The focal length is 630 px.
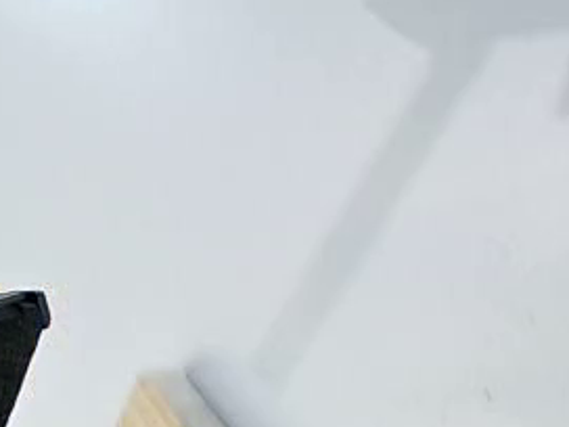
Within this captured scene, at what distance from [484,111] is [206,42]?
0.463 ft

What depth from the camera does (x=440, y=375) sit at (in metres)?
0.182

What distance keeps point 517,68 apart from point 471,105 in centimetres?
1.8

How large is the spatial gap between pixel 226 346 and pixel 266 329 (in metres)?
0.018

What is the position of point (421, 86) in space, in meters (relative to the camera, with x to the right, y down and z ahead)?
(0.046, -0.043, 0.213)

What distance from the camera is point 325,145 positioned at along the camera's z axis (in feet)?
0.765

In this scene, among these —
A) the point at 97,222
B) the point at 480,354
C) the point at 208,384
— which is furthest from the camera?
the point at 97,222

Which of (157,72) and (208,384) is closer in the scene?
(208,384)

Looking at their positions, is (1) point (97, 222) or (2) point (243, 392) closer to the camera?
(2) point (243, 392)

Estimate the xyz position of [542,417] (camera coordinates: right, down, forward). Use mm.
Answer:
(70, 55, 161)

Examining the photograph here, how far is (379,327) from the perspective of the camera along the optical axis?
0.652ft

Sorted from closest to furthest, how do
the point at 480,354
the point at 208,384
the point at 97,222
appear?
1. the point at 480,354
2. the point at 208,384
3. the point at 97,222

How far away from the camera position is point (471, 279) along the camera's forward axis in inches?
7.26

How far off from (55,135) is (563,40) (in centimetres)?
24.9

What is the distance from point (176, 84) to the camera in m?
0.294

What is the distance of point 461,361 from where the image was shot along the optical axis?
180 millimetres

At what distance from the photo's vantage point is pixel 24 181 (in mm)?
341

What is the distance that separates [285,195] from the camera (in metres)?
0.238

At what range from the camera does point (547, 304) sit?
169mm

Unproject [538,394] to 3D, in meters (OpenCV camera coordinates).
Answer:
(0.070, 0.050, 0.164)

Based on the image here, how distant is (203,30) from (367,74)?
0.315 ft

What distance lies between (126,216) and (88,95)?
7.7 cm

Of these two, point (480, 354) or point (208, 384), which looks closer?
point (480, 354)
